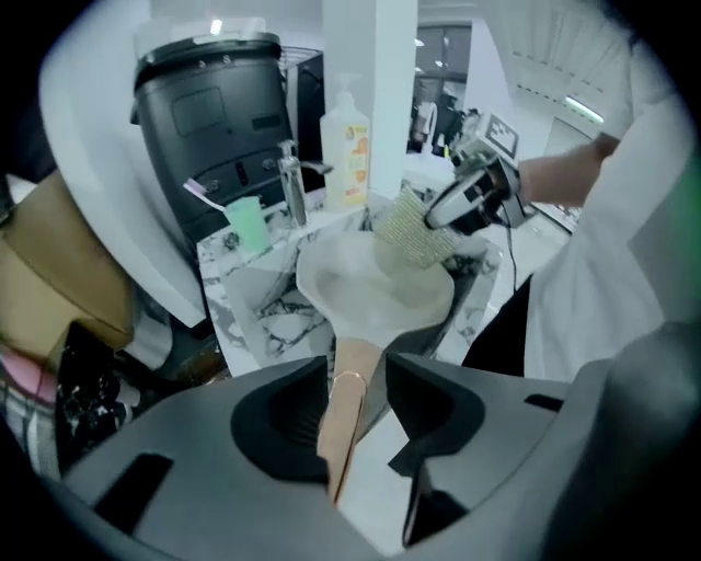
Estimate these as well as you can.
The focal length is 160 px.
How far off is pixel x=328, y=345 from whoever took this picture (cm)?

About 32.4 centimeters from the camera.

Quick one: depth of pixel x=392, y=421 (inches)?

Looks like 7.6 inches.

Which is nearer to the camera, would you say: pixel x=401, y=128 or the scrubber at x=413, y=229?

It's the scrubber at x=413, y=229.

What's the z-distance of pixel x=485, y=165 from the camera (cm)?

It's about 15.6 centimeters away.

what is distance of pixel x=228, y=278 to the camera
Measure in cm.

That's 27.3 centimeters.

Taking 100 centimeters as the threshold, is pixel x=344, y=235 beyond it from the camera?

no

